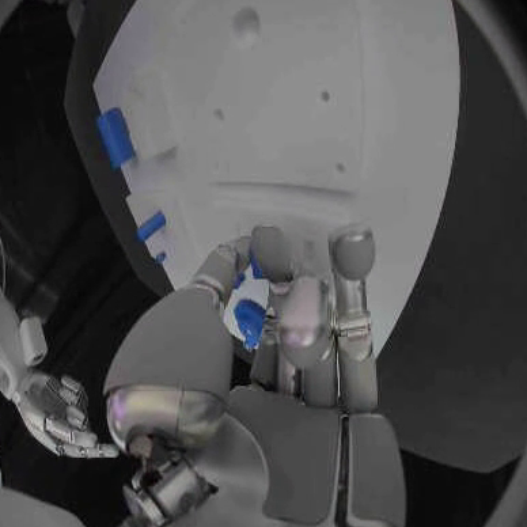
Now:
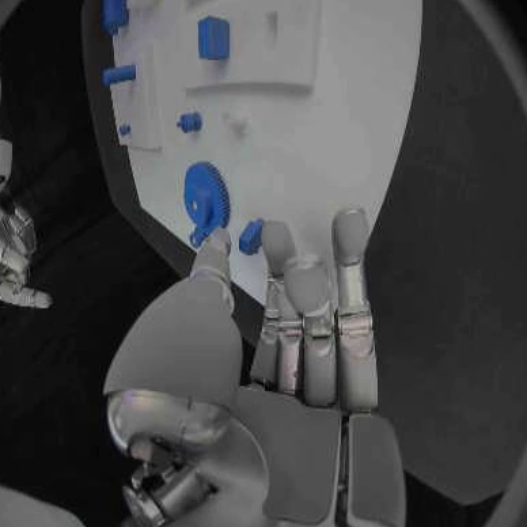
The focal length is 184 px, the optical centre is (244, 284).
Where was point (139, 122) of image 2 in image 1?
[173, 257]
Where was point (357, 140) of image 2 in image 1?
[377, 320]
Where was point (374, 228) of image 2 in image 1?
[387, 351]
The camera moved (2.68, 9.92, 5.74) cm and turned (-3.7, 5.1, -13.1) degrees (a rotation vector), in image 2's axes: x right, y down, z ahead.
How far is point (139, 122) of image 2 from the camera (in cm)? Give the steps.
In image 1: (173, 257)
Lens distortion: too large to triangulate
Depth by eye: about 18.4 cm
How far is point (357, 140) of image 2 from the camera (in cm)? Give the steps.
In image 1: (377, 320)
Lens distortion: too large to triangulate
Depth by eye: about 7.6 cm
